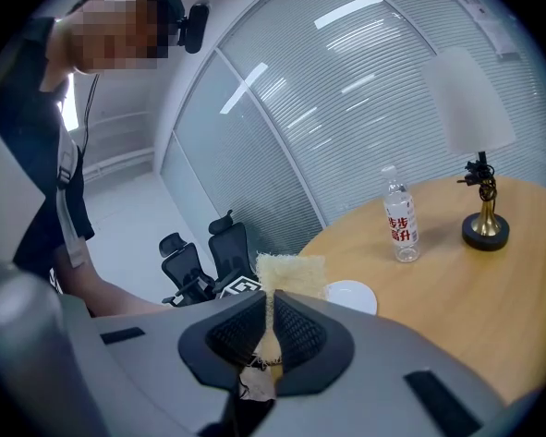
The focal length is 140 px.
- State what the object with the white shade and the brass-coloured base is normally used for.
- Giving light
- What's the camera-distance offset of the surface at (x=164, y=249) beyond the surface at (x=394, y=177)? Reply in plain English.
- Something like 95.2 centimeters.
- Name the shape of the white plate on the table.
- Round
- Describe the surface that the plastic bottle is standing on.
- A light wooden tabletop
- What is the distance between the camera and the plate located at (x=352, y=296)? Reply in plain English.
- It's about 26.2 centimeters away.
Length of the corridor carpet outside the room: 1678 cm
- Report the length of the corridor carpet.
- 1678 cm
